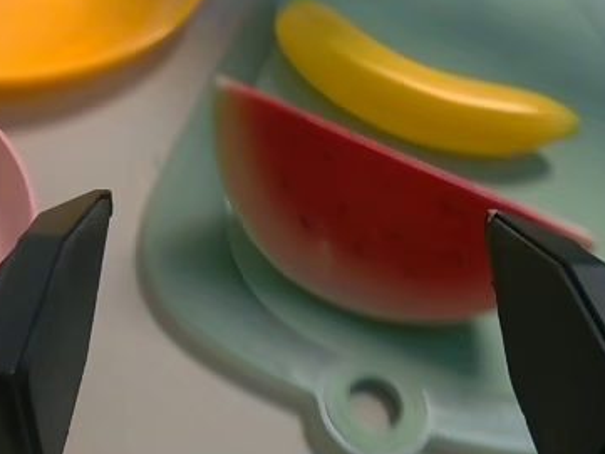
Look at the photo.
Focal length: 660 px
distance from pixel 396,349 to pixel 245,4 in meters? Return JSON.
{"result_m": 0.202}
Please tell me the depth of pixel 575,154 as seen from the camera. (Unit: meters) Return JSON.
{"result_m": 0.290}
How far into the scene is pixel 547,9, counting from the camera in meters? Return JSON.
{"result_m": 0.357}
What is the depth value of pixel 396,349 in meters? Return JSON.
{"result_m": 0.221}
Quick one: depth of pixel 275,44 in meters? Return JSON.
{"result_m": 0.313}
